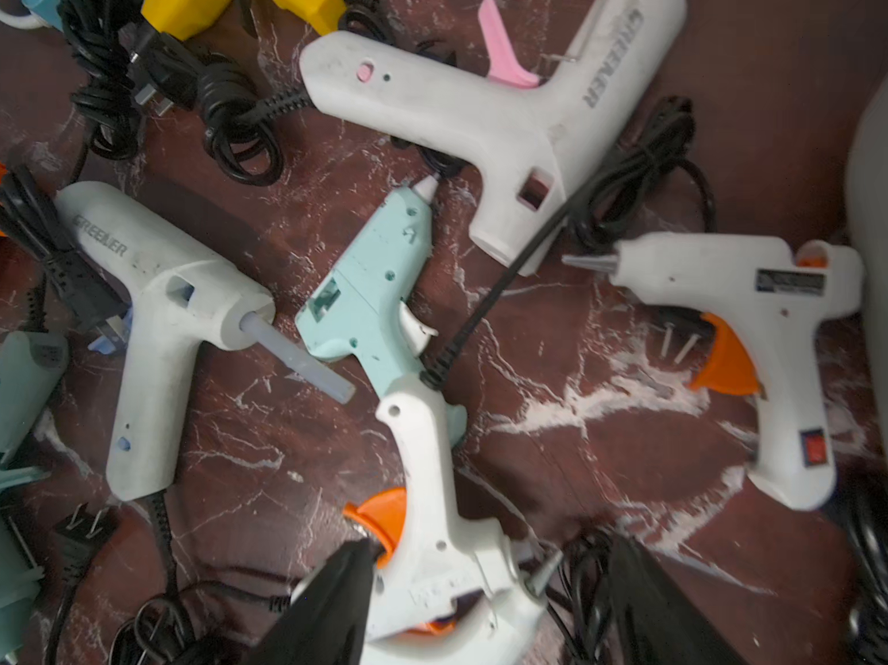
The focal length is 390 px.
[request] False or true: from the camera, it is false that the large white glue gun located at [196, 302] is right of the pale glue gun located at [767, 297]?
1. false 2. true
[reply] 2.
[request] If this photo were mirrored by mistake, on which side of the large white glue gun located at [196, 302] would the pale glue gun located at [767, 297] appear, right or left?
1. left 2. right
[reply] 1.
